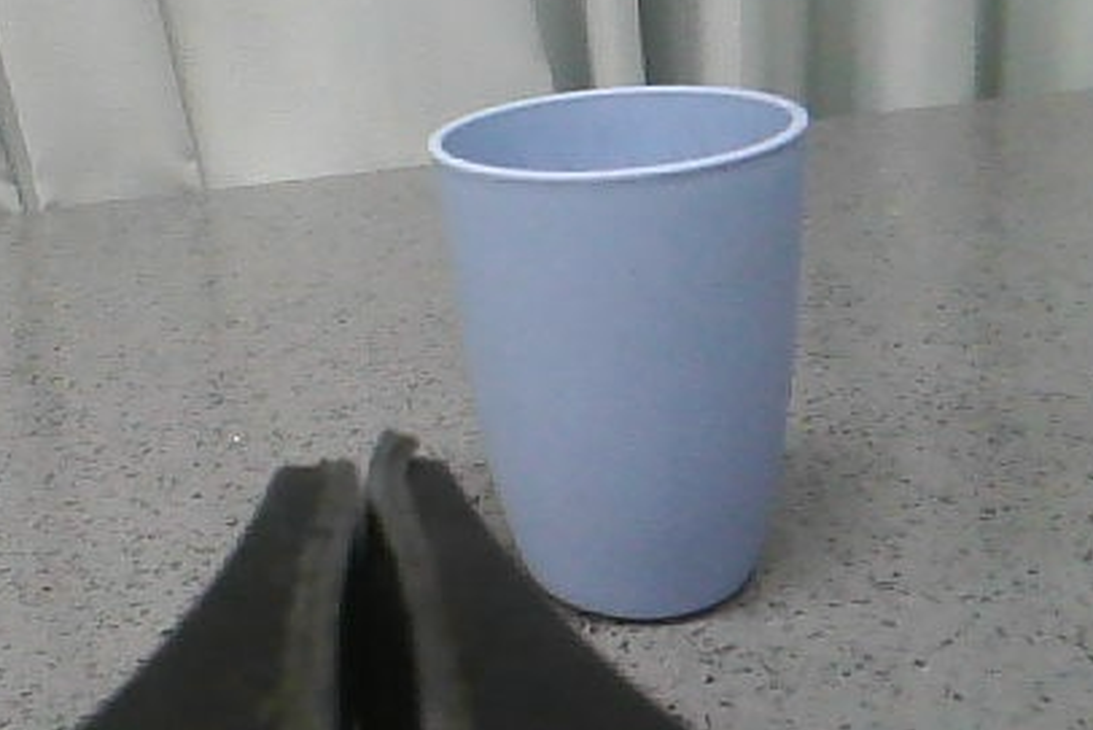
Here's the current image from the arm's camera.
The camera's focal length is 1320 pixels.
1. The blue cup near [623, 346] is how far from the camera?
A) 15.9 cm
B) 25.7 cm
B
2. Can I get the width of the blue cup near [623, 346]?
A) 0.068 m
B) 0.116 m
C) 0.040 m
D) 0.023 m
A
